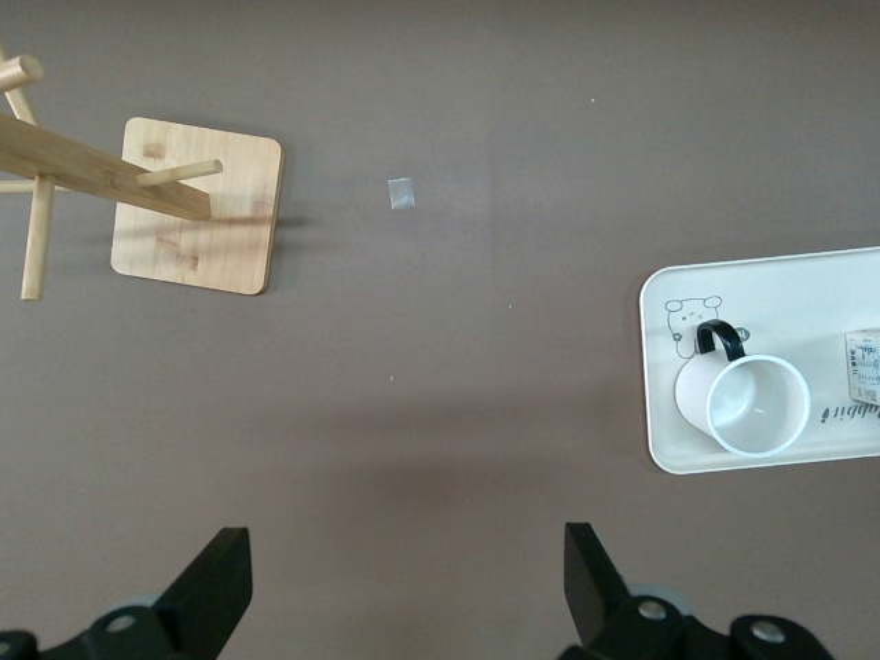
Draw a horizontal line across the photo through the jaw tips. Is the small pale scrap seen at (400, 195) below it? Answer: No.
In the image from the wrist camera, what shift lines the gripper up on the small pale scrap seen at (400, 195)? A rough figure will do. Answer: Left 0.04 m and up 0.17 m.
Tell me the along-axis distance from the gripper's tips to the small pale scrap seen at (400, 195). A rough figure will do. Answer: ~0.40 m.
